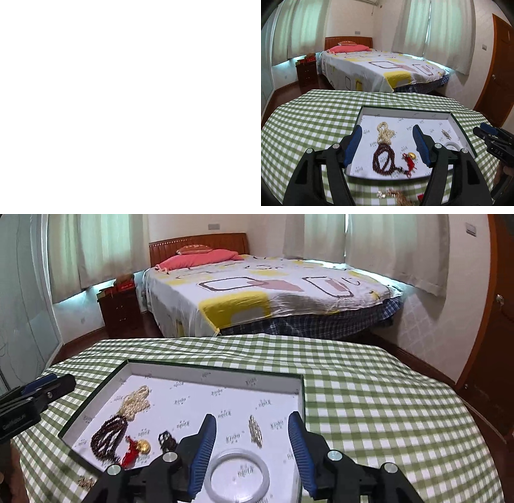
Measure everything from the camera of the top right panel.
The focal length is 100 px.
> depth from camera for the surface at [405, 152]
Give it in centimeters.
21.0 centimeters.
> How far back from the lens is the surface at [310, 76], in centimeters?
143.5 centimeters.
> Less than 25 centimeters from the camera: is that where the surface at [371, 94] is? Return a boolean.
False
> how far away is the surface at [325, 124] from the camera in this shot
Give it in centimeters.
24.8 centimeters.
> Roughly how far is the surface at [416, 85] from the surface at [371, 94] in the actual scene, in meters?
0.427 meters.
